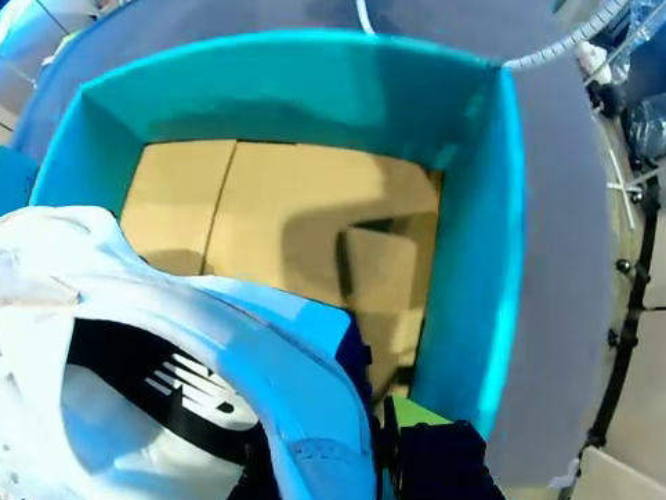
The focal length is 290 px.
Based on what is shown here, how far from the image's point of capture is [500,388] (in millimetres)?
103

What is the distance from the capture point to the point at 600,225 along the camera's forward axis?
0.785ft

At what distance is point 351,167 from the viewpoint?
0.894ft

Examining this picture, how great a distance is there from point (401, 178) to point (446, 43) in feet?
0.781

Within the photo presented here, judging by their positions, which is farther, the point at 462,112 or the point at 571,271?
the point at 571,271

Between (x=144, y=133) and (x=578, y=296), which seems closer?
(x=578, y=296)

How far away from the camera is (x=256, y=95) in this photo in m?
0.214

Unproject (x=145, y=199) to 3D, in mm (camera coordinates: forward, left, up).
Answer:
(290, 221, 65)

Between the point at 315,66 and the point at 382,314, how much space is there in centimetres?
20.2

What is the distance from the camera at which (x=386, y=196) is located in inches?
10.37

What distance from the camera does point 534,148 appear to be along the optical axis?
26.4 cm

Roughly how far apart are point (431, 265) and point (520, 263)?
0.441 ft

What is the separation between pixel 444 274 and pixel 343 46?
176 mm

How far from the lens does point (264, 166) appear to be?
0.281 meters

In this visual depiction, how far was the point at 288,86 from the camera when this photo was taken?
0.652 feet

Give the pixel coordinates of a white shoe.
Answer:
(136, 358)

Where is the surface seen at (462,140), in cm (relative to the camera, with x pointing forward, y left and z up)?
(21.1, -10.2, 9.3)
